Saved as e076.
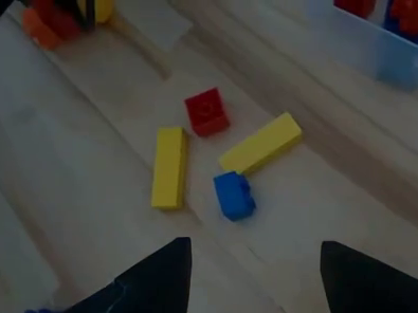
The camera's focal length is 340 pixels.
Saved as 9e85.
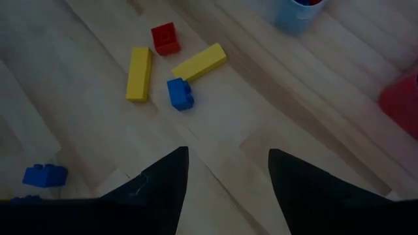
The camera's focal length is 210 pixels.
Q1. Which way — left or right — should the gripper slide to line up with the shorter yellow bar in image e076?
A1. right

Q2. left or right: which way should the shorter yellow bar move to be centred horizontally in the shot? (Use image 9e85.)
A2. right

